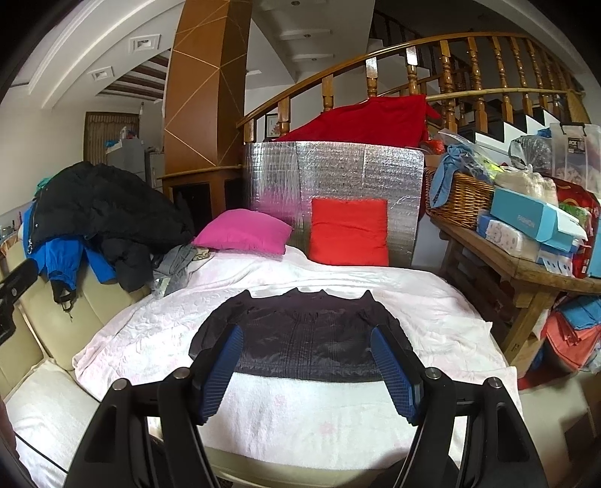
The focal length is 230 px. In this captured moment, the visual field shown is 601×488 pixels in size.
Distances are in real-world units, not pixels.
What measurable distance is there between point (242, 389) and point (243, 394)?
1.1cm

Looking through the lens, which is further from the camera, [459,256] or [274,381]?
[459,256]

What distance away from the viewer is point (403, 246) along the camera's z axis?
1237mm

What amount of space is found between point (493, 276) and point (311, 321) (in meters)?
0.91

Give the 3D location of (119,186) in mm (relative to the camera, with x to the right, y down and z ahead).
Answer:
(-689, -289, 621)

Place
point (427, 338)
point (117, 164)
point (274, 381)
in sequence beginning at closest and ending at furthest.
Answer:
1. point (274, 381)
2. point (427, 338)
3. point (117, 164)

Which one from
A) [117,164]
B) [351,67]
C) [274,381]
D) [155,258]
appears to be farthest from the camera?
[117,164]

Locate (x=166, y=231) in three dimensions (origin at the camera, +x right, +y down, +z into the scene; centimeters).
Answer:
(-54.0, -12.5, 79.0)

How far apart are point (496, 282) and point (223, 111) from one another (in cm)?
159.0

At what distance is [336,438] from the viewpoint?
1.078ft

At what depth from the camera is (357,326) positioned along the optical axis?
0.53 meters

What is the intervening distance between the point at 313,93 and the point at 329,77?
10.870 ft

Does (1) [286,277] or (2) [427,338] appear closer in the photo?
(2) [427,338]

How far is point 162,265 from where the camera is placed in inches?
30.38

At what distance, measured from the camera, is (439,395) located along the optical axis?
64mm

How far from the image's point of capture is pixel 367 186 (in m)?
1.16

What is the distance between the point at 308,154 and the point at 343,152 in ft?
0.60

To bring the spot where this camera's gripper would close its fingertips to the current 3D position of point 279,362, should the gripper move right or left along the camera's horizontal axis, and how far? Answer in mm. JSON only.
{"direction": "left", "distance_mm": 51}

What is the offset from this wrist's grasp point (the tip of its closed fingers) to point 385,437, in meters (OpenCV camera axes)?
(0.149, 0.284, 0.187)

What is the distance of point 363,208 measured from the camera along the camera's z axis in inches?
45.86

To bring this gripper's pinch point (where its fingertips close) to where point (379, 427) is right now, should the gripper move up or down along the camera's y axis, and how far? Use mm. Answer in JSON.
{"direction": "down", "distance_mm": 272}

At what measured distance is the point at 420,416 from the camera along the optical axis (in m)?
0.06

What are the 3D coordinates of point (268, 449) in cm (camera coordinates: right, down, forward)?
(-6.5, 33.6, 31.3)

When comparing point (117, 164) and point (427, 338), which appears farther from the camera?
point (117, 164)

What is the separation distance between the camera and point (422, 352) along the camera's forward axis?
1.645 ft

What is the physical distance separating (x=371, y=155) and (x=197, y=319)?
3.565 ft

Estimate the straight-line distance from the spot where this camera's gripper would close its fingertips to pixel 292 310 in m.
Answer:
0.50
